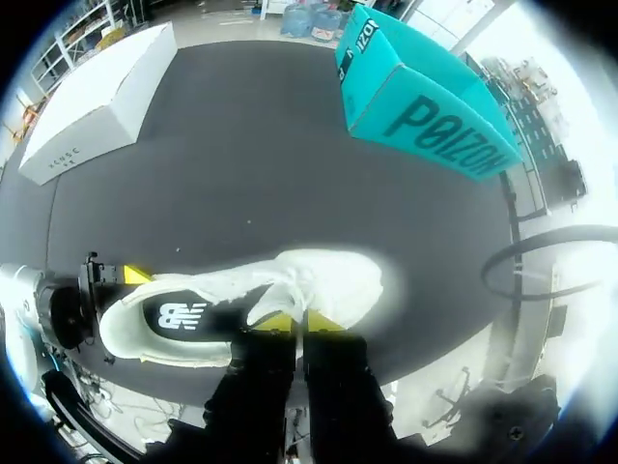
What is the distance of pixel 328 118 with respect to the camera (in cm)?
29.2

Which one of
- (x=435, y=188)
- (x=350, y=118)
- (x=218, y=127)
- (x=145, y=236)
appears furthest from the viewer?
(x=435, y=188)

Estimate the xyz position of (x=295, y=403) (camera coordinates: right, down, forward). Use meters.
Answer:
(-0.009, 0.239, 0.215)

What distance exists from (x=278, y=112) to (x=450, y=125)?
270 mm

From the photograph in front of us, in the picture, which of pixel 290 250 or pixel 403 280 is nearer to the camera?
pixel 290 250

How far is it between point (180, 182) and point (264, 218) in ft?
0.42

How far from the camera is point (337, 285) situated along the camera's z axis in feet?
0.71

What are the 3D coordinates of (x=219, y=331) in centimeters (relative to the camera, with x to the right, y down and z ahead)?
(-8.9, 10.3, 18.8)

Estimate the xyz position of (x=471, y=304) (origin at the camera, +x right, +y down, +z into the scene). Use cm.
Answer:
(36.2, 15.1, 30.5)

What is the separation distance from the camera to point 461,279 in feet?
0.99

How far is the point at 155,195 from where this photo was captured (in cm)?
22.3

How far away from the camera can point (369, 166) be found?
0.953 ft

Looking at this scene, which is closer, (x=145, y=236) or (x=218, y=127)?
(x=145, y=236)

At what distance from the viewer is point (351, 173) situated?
282 mm

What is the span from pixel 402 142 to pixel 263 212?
0.25 metres

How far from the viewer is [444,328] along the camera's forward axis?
281 millimetres

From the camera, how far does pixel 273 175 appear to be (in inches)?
10.19

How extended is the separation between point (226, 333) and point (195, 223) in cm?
13.6

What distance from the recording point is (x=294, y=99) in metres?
0.29

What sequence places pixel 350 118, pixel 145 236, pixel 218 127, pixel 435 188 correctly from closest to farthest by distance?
pixel 145 236 → pixel 218 127 → pixel 350 118 → pixel 435 188

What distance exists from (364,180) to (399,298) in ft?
0.60

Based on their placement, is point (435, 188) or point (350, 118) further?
point (435, 188)

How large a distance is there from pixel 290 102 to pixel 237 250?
24.5 cm
